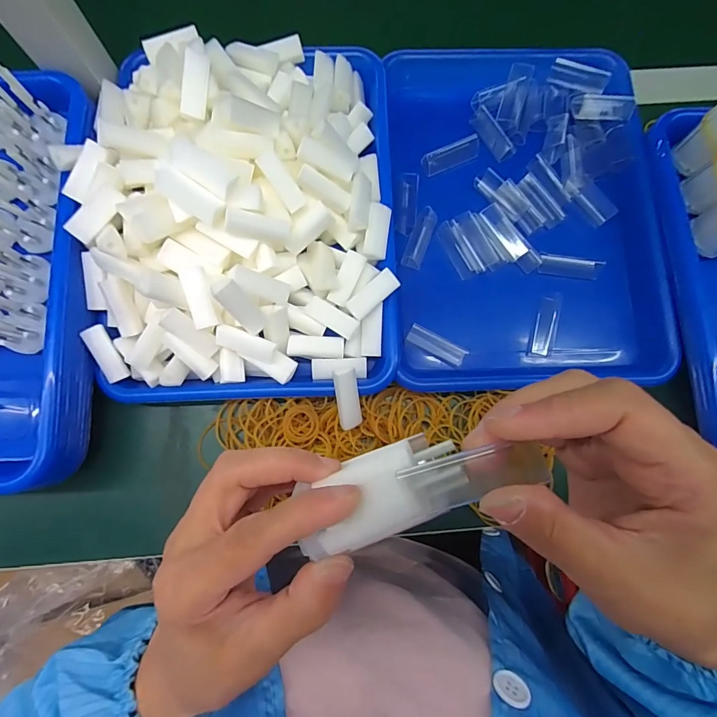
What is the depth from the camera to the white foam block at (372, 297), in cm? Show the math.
Opposite edges: (350, 313), (394, 274)
Physical span across the view ~ 4.8 cm
Span in the image = sqrt((394 - 350)**2 + (313 - 274)**2) = 59 px
Focal length ~ 390 px
Depth = focal length * physical span / span in the image = 390 * 4.8 / 59 = 31.7 cm
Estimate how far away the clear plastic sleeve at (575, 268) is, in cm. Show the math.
Opposite edges: (539, 263), (598, 271)
Physical span across the view ~ 5.6 cm
Span in the image = sqrt((598 - 539)**2 + (271 - 263)**2) = 60 px
Depth = focal length * physical span / span in the image = 390 * 5.6 / 60 = 36.4 cm
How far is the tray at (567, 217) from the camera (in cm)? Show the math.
Opposite edges: (517, 50), (517, 388)
Physical span across the view ~ 31.5 cm
Span in the image = 388 - 50 = 338 px
Depth = focal length * physical span / span in the image = 390 * 31.5 / 338 = 36.3 cm
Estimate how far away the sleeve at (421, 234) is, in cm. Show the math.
Opposite edges: (431, 208), (408, 267)
Physical span across the view ~ 5.9 cm
Span in the image = sqrt((431 - 408)**2 + (267 - 208)**2) = 63 px
Depth = focal length * physical span / span in the image = 390 * 5.9 / 63 = 36.5 cm
